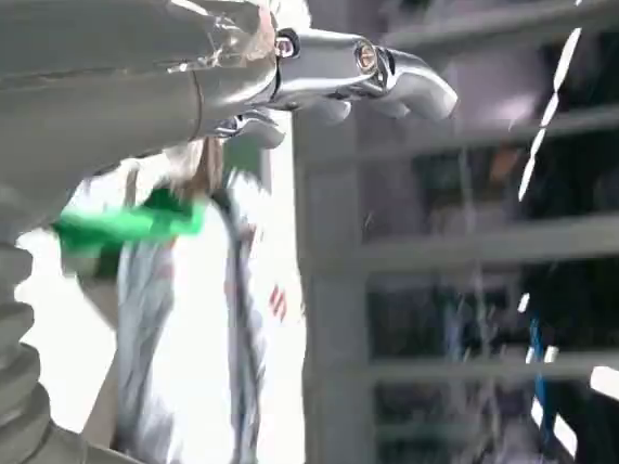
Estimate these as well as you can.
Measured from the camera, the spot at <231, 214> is 558 millimetres away.
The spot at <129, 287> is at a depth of 433 millimetres.
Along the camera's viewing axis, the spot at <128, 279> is 435 millimetres out.
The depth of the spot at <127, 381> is 410 millimetres.
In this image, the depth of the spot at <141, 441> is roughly 386 millimetres.
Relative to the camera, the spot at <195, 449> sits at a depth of 418 millimetres.
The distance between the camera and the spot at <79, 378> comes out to 361 millimetres.
